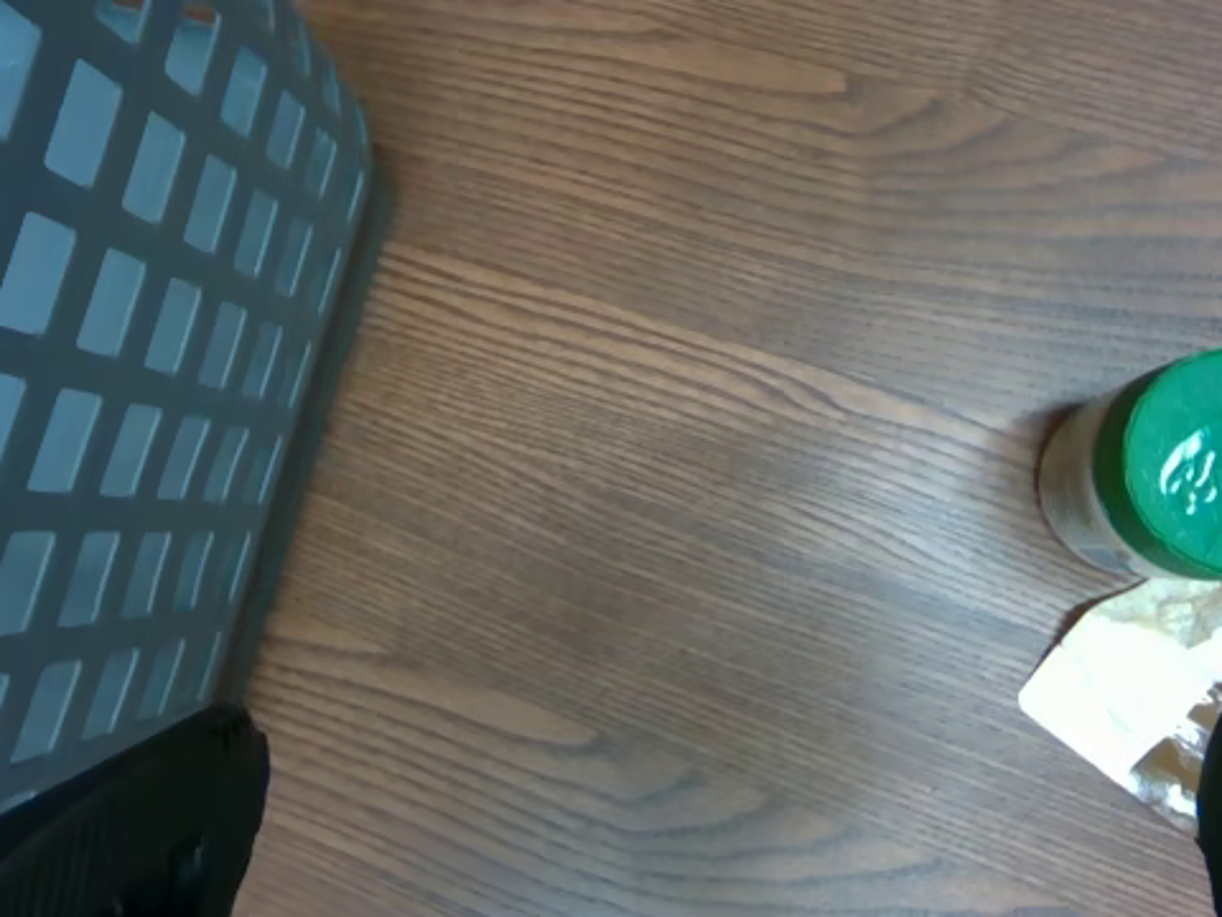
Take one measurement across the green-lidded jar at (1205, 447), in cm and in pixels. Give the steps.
Actual size ≈ 6.3 cm
Endpoints: (1205, 352), (1205, 579)
Size in the image = 579 - 352 = 227 px
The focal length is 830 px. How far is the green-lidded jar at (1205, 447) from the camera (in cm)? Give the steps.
Distance from the camera = focal length · actual size / size in the image = 830 · 6.3 / 227 = 23.0 cm
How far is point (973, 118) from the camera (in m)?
0.332
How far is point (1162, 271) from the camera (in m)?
0.316
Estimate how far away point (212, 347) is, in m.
0.246
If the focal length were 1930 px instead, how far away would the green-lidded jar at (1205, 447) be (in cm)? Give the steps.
Distance from the camera = focal length · actual size / size in the image = 1930 · 6.3 / 227 = 53.6 cm
